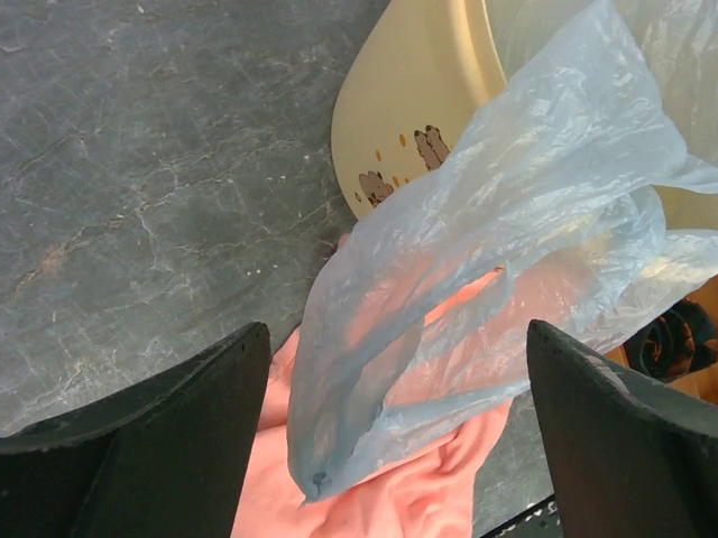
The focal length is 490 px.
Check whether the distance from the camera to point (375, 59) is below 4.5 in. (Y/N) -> N
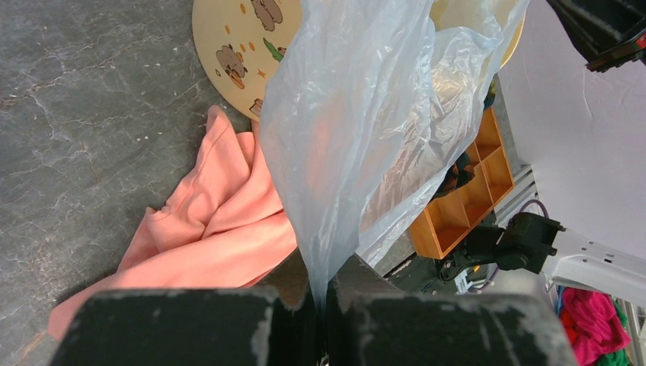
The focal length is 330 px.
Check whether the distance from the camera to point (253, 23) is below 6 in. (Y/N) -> N
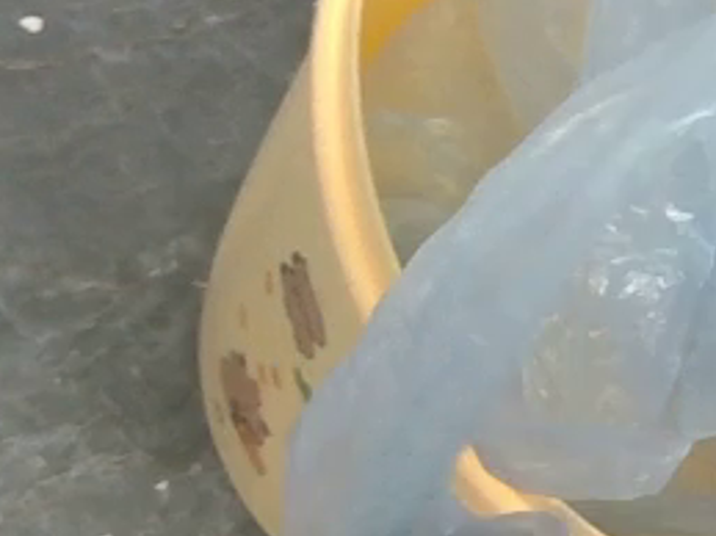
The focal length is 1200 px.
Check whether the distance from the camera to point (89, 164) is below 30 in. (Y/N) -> Y
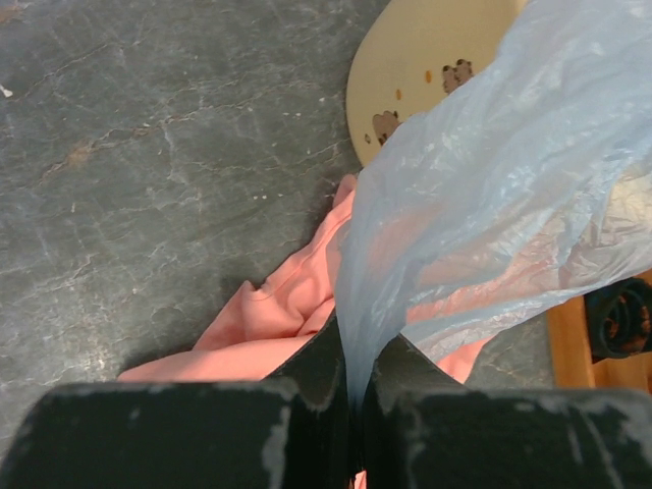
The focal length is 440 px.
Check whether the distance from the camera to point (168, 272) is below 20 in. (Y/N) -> Y
